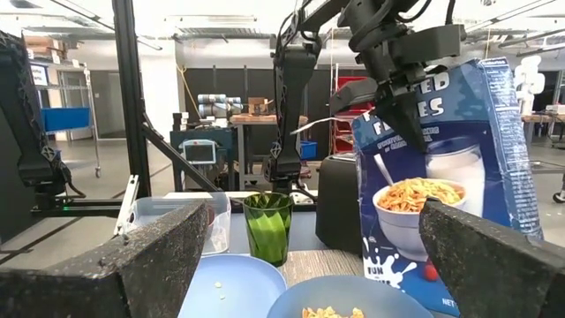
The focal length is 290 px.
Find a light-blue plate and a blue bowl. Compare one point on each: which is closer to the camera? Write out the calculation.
Light-blue plate: pixel (252, 282), depth ~ 43.0 cm
Blue bowl: pixel (346, 292), depth ~ 35.3 cm
Compare the depths: 35.3 < 43.0
Closer: blue bowl
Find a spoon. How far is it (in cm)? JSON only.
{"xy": [380, 162], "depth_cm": 36.8}
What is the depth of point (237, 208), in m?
0.752
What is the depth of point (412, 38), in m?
0.309
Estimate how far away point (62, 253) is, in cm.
223.8
